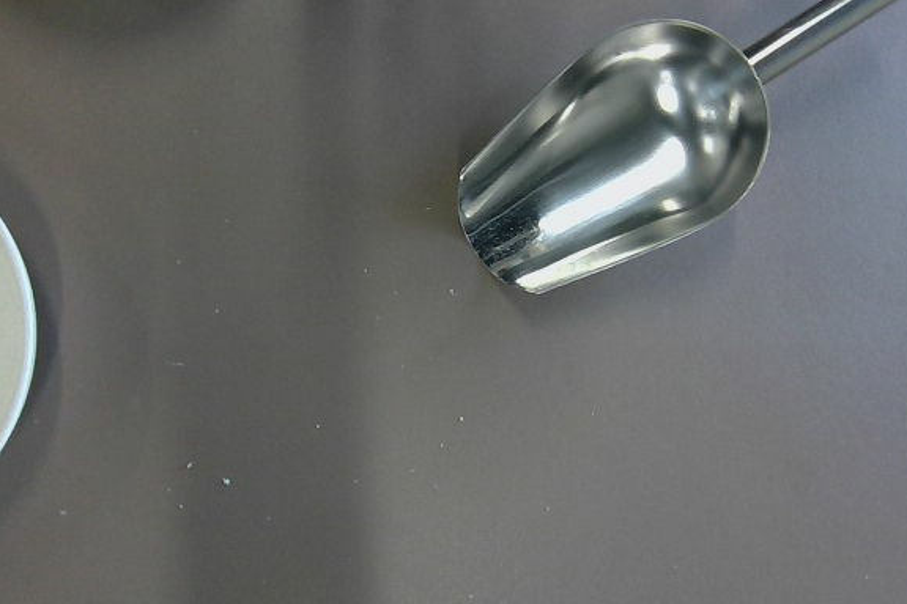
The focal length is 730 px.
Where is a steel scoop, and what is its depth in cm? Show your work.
Pixel: (643, 140)
Edges: (651, 23), (756, 174)
Size in the image = √((756 − 651)² + (174 − 23)²) = 184 px
Physical size ≈ 8.4 cm
Distance = focal length × physical size / size in the image = 730 × 8.4 / 184 = 33.3 cm
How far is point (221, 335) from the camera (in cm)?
35.8
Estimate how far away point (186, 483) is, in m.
0.355
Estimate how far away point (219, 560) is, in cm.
35.4
